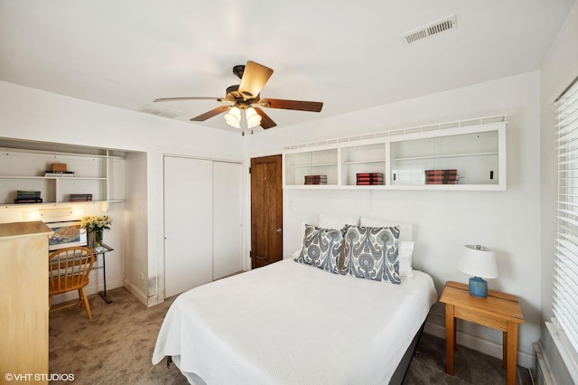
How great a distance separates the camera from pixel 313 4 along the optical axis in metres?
1.31

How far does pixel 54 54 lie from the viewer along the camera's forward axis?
1.79 m

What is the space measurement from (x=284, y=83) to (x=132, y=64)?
1.24 m

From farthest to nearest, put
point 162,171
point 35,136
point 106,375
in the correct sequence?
point 162,171
point 35,136
point 106,375

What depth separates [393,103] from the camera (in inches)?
109

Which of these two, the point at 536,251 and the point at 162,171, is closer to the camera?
the point at 536,251

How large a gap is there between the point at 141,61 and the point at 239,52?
0.79 meters

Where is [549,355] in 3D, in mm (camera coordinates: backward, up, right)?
(-1745, -1166, 1864)

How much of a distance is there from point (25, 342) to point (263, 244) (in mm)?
2877

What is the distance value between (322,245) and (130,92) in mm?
2530

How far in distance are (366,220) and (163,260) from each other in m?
2.74

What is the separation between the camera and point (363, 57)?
5.99 ft

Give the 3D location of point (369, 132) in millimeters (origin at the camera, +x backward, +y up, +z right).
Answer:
(-2955, 727, 979)

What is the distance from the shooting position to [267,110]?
3.11 m

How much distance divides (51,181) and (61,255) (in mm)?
961

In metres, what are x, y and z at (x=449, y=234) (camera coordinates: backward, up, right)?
(-2.46, -0.42, 1.61)

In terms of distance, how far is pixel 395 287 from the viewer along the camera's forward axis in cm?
212

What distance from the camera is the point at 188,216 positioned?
11.9ft

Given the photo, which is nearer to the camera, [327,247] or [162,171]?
[327,247]

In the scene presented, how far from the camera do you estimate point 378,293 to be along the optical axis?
2020 millimetres

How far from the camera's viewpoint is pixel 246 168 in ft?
14.3

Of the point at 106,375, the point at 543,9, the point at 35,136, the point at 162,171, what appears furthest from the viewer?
the point at 162,171
